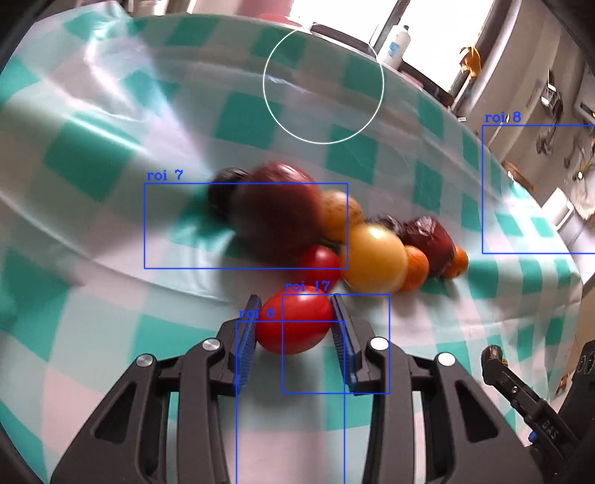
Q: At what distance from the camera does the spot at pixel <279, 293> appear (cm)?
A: Roughly 11.1 cm
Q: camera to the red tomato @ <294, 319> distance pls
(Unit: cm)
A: Roughly 9.9 cm
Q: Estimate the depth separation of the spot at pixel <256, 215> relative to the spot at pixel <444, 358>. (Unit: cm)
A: Roughly 6.7 cm
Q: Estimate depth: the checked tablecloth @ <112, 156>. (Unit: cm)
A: Roughly 10.1 cm
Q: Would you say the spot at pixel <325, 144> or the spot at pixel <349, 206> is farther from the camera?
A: The spot at pixel <325, 144>
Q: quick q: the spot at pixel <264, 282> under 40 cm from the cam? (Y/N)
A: Y
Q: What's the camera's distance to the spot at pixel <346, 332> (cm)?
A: Roughly 8.8 cm
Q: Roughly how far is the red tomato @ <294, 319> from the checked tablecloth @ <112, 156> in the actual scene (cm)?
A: Roughly 14.5 cm
